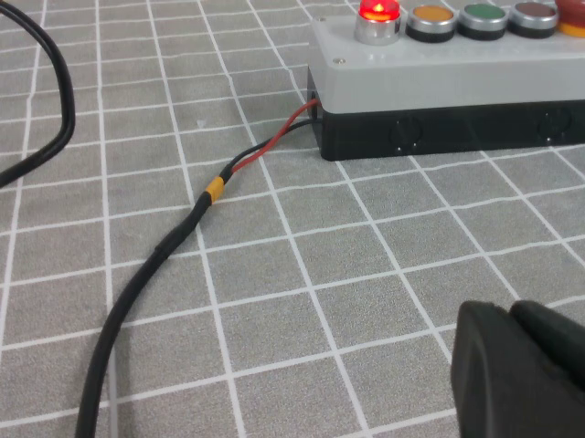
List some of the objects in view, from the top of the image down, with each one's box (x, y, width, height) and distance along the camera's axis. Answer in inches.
black cable: [0, 0, 75, 188], 11.8 in
black cable: [75, 120, 246, 318], 8.7 in

